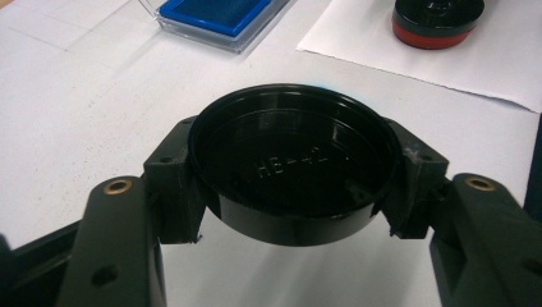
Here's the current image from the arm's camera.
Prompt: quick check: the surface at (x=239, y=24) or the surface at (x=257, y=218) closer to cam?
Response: The surface at (x=257, y=218).

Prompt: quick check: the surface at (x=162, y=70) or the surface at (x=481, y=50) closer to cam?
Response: The surface at (x=481, y=50).

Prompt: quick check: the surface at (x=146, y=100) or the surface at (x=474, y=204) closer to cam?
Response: The surface at (x=474, y=204).

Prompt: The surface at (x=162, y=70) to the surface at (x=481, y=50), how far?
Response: 8.8 inches.

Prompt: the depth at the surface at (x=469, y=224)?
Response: 2.4 inches.

